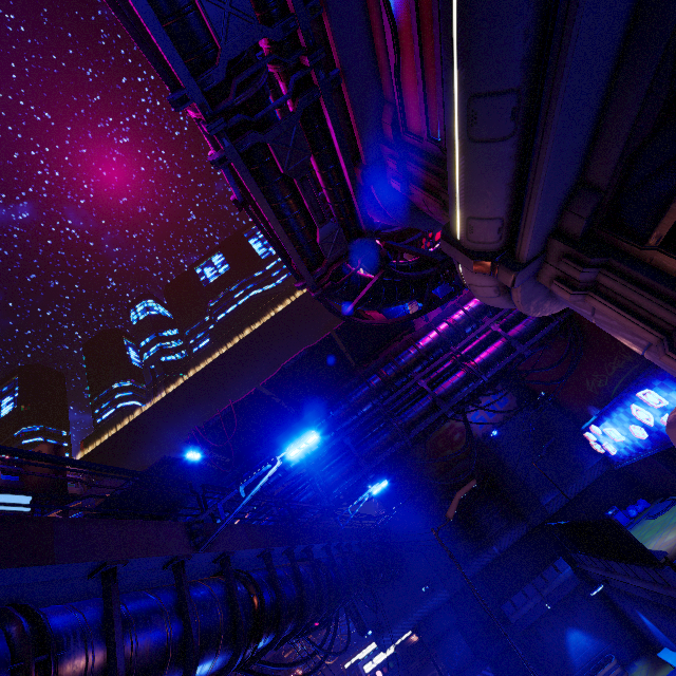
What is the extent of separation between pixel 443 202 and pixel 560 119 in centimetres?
388

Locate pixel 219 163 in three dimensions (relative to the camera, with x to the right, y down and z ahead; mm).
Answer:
(-2238, -3293, 6367)

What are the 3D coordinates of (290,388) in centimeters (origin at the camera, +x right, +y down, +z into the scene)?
(-244, 260, 1753)

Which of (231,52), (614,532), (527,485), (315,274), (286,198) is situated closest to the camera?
(231,52)

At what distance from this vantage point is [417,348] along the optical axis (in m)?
19.1

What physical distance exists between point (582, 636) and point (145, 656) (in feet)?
85.8

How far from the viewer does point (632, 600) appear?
1628cm

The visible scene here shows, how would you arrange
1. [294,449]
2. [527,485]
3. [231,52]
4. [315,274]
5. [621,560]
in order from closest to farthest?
[231,52] → [294,449] → [315,274] → [621,560] → [527,485]

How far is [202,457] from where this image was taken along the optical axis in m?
17.3

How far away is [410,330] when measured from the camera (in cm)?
1942

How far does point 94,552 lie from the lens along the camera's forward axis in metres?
4.98

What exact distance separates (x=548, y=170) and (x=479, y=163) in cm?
88

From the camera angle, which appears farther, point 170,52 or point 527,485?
point 527,485

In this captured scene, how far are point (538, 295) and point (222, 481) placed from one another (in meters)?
18.3

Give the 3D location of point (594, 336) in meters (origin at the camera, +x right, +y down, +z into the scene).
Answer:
(13.46, -0.08, 17.77)

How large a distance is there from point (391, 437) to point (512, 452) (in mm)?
13292

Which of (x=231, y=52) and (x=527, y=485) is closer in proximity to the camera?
(x=231, y=52)

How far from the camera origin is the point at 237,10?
5.12 m

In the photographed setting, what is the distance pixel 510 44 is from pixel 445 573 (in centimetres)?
2834

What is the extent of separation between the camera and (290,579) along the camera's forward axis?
985 cm

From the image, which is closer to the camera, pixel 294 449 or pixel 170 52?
pixel 170 52

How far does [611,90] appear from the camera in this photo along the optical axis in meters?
3.86

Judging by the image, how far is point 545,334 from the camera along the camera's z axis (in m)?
18.1
